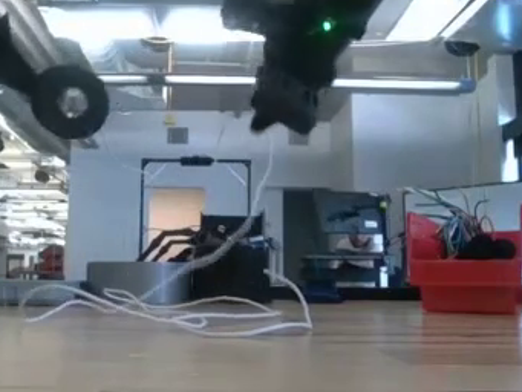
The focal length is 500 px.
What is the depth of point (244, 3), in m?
0.39
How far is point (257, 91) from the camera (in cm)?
38.0
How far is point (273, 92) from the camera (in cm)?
37.7
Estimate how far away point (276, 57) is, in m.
0.47
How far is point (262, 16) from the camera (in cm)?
39.2
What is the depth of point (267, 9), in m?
0.40
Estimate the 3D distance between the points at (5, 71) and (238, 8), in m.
0.21
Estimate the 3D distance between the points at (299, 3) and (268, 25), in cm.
2.8
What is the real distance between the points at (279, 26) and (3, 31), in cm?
23.5
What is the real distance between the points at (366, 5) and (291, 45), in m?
0.07
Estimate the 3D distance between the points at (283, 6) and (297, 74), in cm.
5.6
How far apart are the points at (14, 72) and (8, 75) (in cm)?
0.6
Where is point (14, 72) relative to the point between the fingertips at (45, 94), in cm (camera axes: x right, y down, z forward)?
-1.9, -1.2, -2.7
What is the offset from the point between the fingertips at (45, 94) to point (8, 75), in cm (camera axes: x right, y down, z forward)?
-2.4, -0.8, -2.9
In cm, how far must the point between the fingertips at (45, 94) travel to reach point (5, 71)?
4.2
